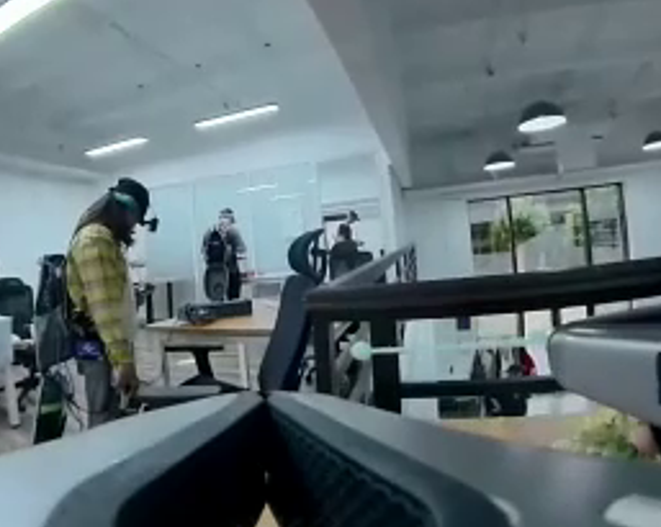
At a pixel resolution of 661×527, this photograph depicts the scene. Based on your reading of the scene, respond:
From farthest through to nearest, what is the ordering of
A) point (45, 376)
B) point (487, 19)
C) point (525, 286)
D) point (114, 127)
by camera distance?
point (114, 127) → point (487, 19) → point (45, 376) → point (525, 286)

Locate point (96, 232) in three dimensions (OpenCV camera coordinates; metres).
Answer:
(-0.919, -0.105, 1.356)

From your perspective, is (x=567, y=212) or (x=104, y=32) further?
(x=567, y=212)

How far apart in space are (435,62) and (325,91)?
1737 millimetres

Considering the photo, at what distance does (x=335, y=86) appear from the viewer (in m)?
5.673

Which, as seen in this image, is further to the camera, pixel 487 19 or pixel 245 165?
pixel 245 165

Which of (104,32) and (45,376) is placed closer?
(45,376)

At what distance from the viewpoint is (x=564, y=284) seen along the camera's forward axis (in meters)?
0.811

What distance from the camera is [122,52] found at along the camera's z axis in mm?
3956

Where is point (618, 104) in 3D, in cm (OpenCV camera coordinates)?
(542.7, -274.2, 610.1)

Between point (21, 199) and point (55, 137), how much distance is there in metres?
1.148

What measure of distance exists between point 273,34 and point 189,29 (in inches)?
41.23

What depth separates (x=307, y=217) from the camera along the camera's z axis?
231.10 inches

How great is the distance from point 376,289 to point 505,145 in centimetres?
672.6

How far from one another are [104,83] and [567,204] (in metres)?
7.807

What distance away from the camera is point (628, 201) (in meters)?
6.201

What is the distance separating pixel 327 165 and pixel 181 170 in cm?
241.7

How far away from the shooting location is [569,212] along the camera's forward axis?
6402mm

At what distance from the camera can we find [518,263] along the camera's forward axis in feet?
21.649

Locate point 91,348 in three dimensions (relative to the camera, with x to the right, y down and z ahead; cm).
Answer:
(-89.9, 35.0, 131.3)

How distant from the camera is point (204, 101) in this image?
18.845 ft

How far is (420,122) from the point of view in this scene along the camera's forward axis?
6639mm

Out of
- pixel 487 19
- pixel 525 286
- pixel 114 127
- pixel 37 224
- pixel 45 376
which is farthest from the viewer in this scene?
pixel 114 127
